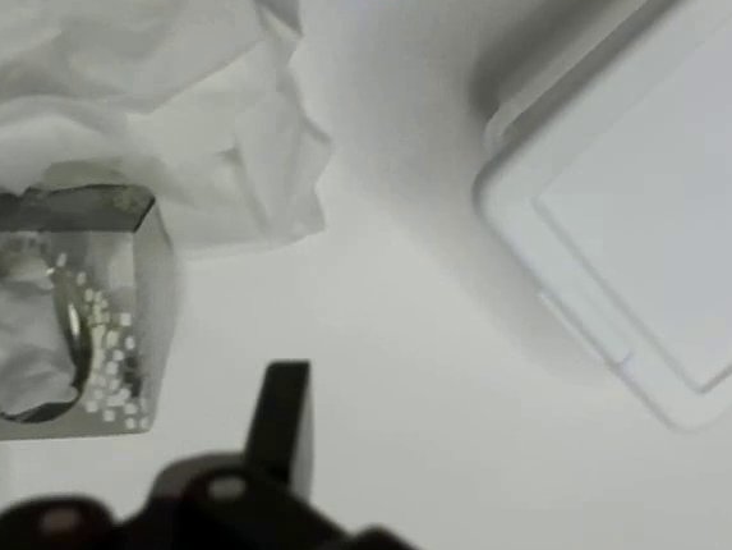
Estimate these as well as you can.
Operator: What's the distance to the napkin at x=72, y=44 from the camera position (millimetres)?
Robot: roughly 464 millimetres
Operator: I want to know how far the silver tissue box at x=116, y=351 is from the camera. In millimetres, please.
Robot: roughly 458 millimetres
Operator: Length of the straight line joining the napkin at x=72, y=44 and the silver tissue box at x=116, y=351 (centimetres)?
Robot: roughly 15.2 centimetres
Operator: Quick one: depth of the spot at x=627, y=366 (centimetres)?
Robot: roughly 50.4 centimetres
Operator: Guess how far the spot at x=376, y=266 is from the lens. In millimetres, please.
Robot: roughly 599 millimetres
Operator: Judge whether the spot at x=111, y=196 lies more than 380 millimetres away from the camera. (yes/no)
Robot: yes
